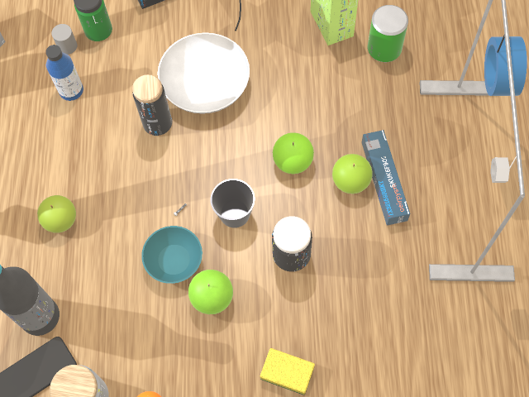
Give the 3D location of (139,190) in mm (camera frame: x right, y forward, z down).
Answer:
(-252, 1725, -16)

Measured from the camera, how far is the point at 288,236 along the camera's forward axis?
155.5 cm

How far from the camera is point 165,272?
165.3cm

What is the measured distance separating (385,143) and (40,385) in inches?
31.73

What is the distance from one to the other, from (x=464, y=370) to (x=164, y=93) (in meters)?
0.771

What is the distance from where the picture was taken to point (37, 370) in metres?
1.582

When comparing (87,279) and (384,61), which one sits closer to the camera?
(87,279)

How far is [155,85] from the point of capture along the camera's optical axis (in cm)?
164.3

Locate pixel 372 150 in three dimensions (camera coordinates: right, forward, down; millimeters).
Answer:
(215, 1704, -95)

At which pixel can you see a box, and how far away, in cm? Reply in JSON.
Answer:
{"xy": [385, 178], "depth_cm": 168.1}

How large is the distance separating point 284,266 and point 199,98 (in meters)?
0.420

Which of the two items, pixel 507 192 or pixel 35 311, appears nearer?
pixel 35 311

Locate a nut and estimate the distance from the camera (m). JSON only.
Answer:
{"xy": [500, 169], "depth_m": 1.364}

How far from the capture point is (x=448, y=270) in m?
1.634

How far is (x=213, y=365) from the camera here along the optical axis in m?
1.586

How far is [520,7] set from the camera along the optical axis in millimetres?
1872

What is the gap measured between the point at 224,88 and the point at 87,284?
1.630ft

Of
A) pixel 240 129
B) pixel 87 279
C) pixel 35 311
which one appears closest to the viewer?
pixel 35 311

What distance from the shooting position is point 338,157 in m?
1.744
